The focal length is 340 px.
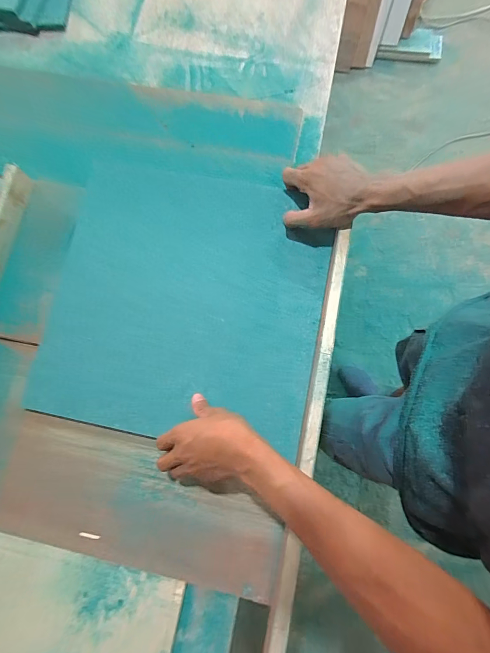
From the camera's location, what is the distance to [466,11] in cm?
148.9

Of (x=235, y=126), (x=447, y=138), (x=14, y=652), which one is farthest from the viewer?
(x=447, y=138)

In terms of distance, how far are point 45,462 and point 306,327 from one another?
0.42 metres

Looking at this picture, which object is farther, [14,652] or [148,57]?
[148,57]

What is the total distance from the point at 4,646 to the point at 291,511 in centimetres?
43.5

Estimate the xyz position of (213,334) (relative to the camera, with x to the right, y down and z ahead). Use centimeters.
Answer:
(-4.6, 1.1, 48.6)

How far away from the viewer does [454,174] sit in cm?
38.0

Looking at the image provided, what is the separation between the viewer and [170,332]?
1.592 feet

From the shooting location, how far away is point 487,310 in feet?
1.49

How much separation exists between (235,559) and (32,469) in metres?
0.31

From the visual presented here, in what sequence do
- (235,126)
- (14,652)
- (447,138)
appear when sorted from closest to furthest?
(14,652)
(235,126)
(447,138)

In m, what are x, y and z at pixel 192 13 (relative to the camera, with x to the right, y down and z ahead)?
(-0.098, -0.581, 0.624)

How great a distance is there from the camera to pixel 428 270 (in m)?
1.32

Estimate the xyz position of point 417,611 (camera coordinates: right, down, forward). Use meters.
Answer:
(0.127, 0.209, 0.247)

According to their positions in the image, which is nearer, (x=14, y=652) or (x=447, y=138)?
(x=14, y=652)

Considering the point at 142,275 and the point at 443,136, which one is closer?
the point at 142,275

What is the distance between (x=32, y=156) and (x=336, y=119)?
4.374 ft

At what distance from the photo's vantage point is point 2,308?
0.51 metres

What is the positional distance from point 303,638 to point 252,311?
4.089ft

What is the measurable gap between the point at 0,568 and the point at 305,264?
1.935 ft

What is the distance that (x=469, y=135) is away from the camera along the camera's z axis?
4.678ft

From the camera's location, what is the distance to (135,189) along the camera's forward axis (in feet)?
1.76

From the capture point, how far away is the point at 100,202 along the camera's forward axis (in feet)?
1.77
